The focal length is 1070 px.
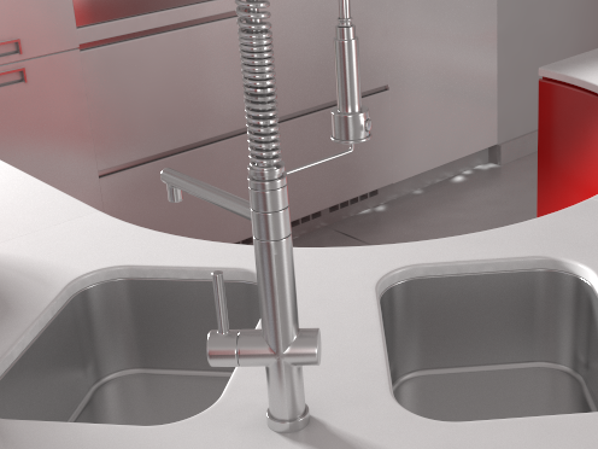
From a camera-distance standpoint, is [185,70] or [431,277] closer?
[431,277]

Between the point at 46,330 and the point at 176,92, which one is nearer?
the point at 46,330

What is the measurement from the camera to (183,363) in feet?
5.57

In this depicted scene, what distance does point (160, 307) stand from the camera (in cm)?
167

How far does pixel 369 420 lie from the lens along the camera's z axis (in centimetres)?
122

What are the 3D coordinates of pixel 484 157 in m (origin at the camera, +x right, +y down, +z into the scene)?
(0.78, -0.28, 4.44)

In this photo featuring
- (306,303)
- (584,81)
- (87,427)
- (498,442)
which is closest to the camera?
(498,442)

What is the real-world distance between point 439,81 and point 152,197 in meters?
1.29

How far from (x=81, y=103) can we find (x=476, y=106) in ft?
5.73

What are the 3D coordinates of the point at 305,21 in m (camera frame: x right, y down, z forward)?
(0.02, -0.68, 3.58)

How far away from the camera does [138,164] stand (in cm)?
334

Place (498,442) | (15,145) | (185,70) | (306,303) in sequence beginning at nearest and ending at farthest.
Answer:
(498,442) → (306,303) → (15,145) → (185,70)

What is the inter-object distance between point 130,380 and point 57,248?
0.24 meters

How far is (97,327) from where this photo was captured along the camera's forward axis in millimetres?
1669

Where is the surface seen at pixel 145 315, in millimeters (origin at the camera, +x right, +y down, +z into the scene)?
(-237, 140, 1679)

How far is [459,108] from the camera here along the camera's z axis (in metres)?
4.19

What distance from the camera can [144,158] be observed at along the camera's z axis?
3.35m

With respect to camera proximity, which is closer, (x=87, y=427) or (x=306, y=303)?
(x=87, y=427)

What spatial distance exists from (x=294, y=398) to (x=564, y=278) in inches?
22.0

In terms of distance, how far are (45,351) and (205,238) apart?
2.04 meters

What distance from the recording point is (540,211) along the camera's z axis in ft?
8.74

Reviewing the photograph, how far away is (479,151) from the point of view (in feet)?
14.5

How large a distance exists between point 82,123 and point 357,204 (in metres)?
1.24
